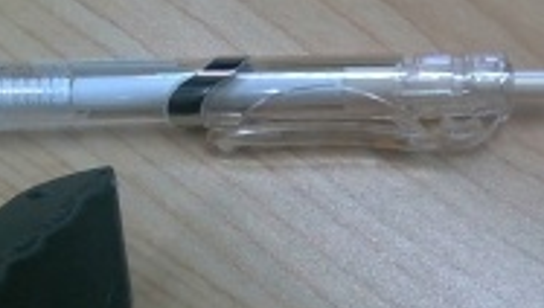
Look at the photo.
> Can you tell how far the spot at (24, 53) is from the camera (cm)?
12.7
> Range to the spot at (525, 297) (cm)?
9.2
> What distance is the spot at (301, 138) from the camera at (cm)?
10.7
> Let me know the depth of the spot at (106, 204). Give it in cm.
8.3
